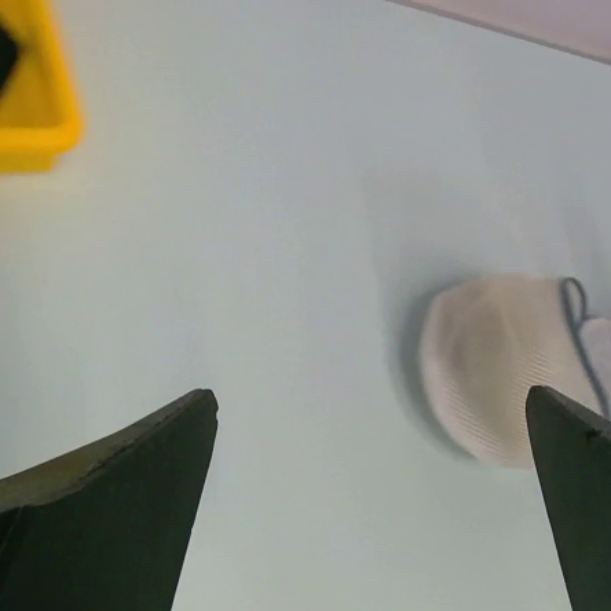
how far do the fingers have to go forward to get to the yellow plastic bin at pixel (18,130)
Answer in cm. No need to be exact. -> roughly 21 cm
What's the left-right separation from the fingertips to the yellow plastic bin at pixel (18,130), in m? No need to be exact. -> left 0.21 m
